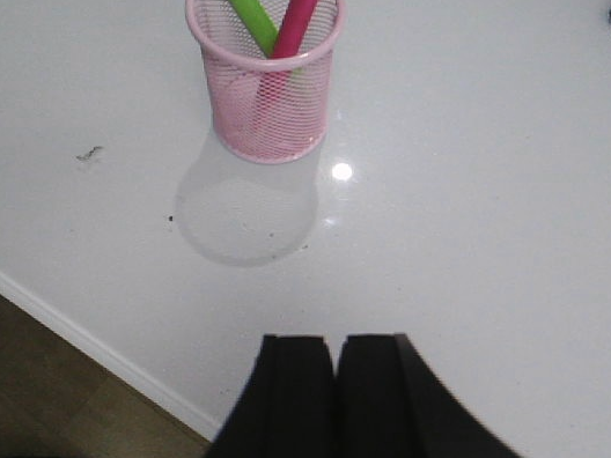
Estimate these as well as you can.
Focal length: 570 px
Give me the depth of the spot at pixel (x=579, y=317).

345 millimetres.

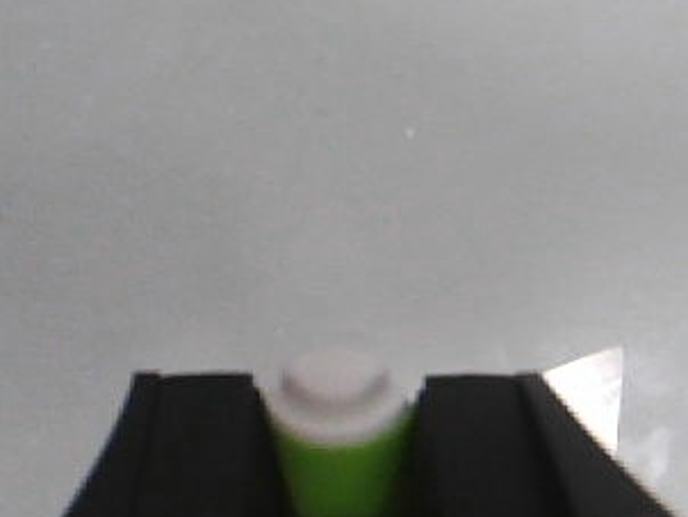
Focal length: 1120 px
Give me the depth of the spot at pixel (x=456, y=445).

101 millimetres.

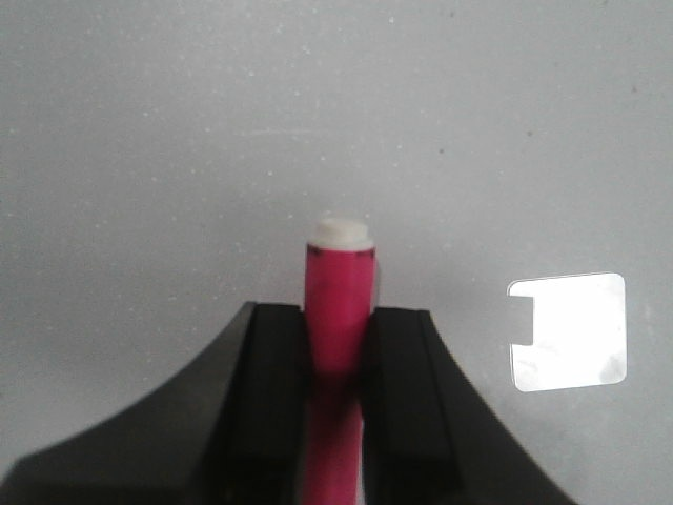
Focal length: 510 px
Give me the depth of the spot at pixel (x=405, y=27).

121 millimetres.

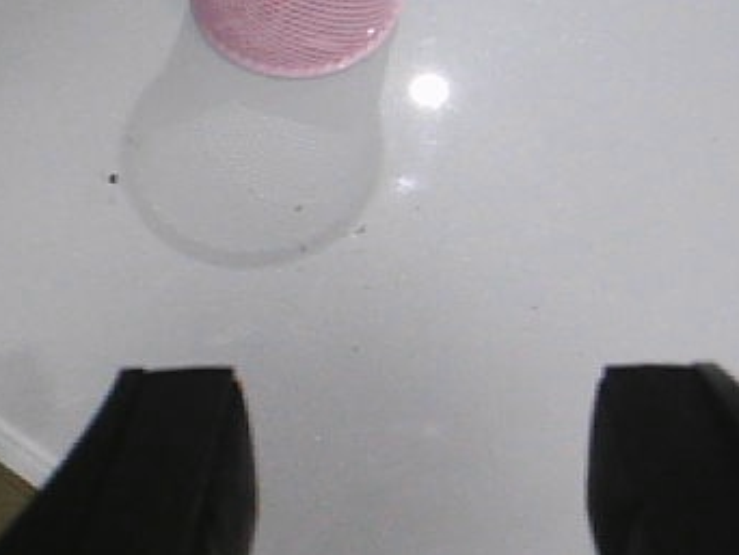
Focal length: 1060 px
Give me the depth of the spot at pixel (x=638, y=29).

403 millimetres.

